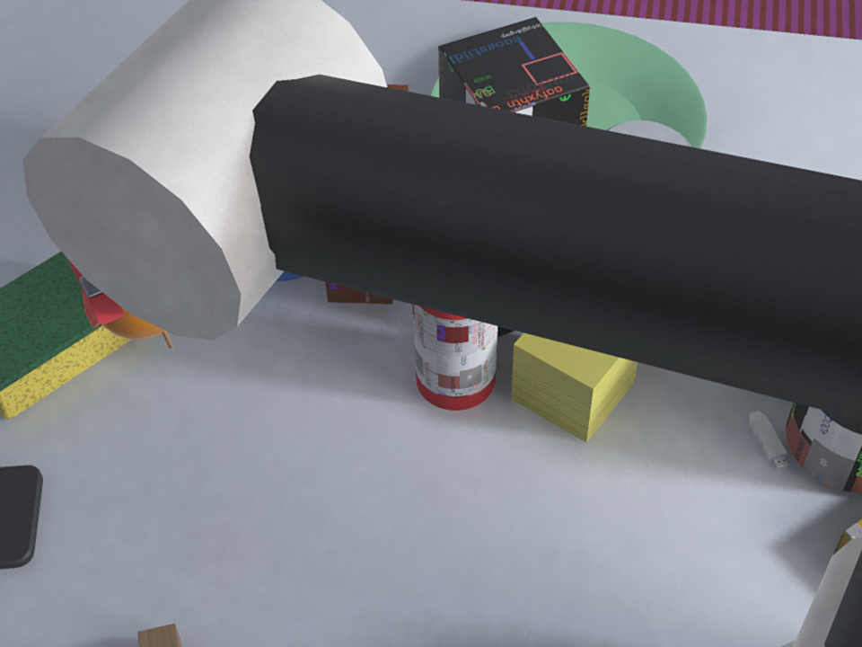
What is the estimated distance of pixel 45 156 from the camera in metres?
0.505

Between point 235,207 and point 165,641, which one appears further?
point 165,641

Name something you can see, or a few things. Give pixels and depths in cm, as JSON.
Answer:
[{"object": "plug", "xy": [768, 438], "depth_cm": 84.9}]

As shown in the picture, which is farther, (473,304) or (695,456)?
(695,456)

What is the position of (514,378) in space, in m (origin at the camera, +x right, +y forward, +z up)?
(0.054, 0.859, -0.036)

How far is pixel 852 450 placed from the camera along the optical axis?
31.12 inches

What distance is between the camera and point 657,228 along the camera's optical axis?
444 millimetres

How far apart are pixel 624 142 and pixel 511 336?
447mm

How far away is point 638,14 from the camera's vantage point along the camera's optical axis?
259.9 centimetres

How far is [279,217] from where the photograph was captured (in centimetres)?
49.8

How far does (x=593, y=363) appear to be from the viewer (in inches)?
32.37

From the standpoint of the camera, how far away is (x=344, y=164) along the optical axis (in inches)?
19.08

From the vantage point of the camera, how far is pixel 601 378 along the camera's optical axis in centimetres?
81.5

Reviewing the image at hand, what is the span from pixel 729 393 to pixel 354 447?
25.0 cm

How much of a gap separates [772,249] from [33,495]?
1.810 feet

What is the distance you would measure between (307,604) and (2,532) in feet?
0.638

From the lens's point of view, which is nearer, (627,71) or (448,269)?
(448,269)

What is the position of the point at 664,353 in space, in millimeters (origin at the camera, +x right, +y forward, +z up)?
(80, 459, -10)
